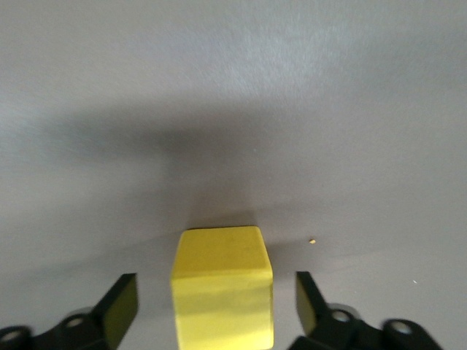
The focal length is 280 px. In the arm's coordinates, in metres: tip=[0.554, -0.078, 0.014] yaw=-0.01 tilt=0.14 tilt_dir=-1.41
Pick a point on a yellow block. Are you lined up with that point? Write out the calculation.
Yellow block: pixel (222, 271)
Spot straight below the gripper: (216, 278)
Gap right in the picture ≈ 0.005 m
Gap up in the picture ≈ 0.024 m
Picture right, in the arm's axes = (cos(yaw), sin(yaw)) = (cos(-0.01), sin(-0.01)) = (1.000, -0.010)
Picture up, in the arm's axes = (-sin(yaw), cos(yaw)) = (0.010, 1.000)
Move = gap right × picture right + gap up × picture up = 0.005 × (1.000, -0.010) + 0.024 × (0.010, 1.000) = (0.005, 0.024) m
Target = tip + move = (0.554, -0.078) + (0.005, 0.024) = (0.559, -0.054) m
Distance to move = √(0.005² + 0.024²) = 0.025 m
Lined up (within 0.02 m)? 0.025 ≥ 0.02, so no
